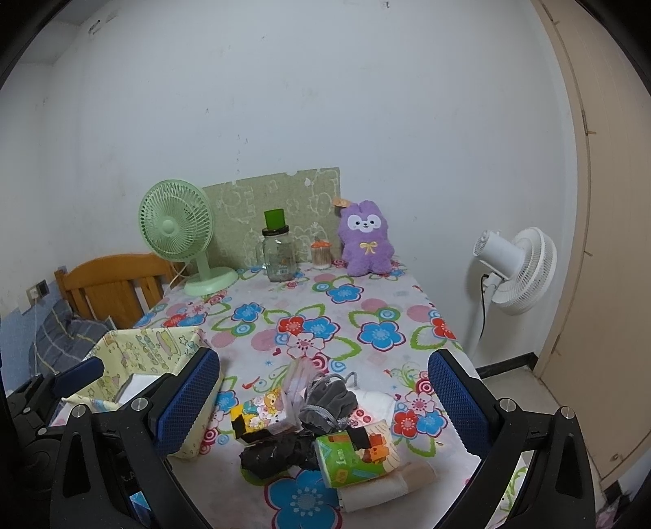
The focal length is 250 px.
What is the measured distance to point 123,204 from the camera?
0.70m

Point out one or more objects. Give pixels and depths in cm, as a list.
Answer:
- beige cloth [390, 484]: 16.7 cm
- green printed packet [354, 456]: 18.7 cm
- cartoon-print pouch [260, 411]: 24.9 cm
- grey drawstring bag [329, 403]: 22.5 cm
- white floor fan [516, 269]: 58.2 cm

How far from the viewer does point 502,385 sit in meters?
0.98

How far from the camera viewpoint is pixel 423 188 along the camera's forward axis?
2.300 ft

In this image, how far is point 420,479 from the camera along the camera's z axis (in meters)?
0.17

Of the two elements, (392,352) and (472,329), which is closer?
(392,352)

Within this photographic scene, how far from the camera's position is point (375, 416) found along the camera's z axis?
0.24 meters

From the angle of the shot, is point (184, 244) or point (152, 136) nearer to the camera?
point (184, 244)

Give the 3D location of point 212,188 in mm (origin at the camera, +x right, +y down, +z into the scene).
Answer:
(-351, -288, 704)

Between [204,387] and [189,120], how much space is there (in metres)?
0.85

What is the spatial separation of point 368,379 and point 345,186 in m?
0.56

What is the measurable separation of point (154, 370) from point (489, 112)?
113.9 centimetres

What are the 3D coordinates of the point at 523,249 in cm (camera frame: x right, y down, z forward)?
(61.1, -9.1, 58.3)

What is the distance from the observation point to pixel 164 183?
484mm

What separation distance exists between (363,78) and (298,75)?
0.636 feet

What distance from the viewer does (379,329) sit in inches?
16.94

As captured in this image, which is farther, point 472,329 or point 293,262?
point 472,329

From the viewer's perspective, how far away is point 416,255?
786mm
